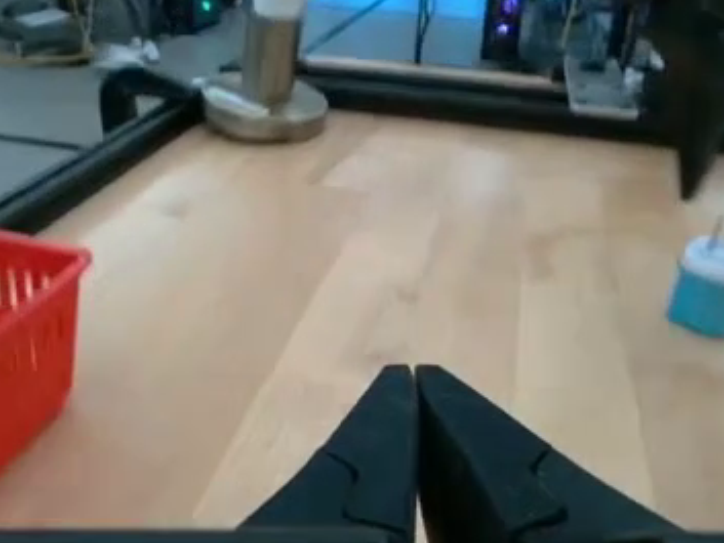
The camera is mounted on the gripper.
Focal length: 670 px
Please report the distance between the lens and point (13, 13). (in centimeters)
around 355.7 centimeters
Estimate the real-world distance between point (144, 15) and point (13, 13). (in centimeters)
around 71.1 centimeters
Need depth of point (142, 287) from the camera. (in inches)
around 12.0 inches
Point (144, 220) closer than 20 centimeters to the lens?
no
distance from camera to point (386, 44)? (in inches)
around 133.5 inches
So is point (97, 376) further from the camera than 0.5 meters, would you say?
no
